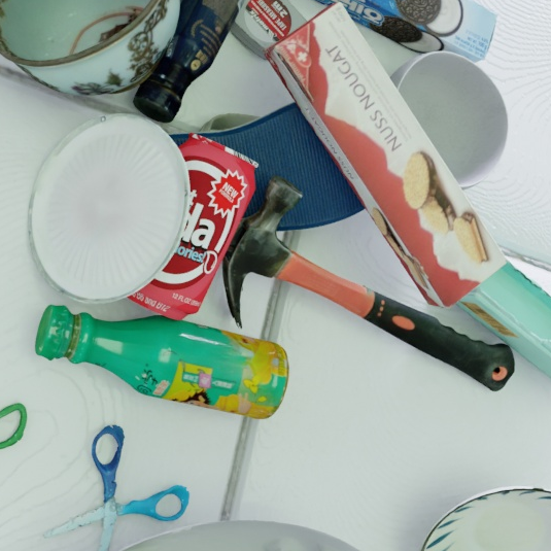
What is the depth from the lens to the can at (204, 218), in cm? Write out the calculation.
Edges: (220, 143), (171, 318)
Real span across the line of sight ≈ 14.9 cm
Span in the image = √((220 - 171)² + (318 - 143)²) = 182 px
Focal length ≈ 950 px
Depth = focal length · real span / span in the image = 950 · 14.9 / 182 = 77.8 cm
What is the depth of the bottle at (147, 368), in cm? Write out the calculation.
Edges: (36, 331), (287, 384)
Real span across the line of sight ≈ 21.4 cm
Span in the image = √((287 - 36)² + (384 - 331)²) = 257 px
Depth = focal length · real span / span in the image = 950 · 21.4 / 257 = 79.1 cm
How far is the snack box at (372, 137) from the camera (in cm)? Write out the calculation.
Edges: (301, 25), (472, 290)
Real span across the line of sight ≈ 27.2 cm
Span in the image = √((472 - 301)² + (290 - 25)²) = 315 px
Depth = focal length · real span / span in the image = 950 · 27.2 / 315 = 82.0 cm
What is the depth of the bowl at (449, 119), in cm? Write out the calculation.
Edges: (417, 55), (491, 169)
Real span across the line of sight ≈ 13.2 cm
Span in the image = √((491 - 417)² + (169 - 55)²) = 136 px
Depth = focal length · real span / span in the image = 950 · 13.2 / 136 = 92.2 cm
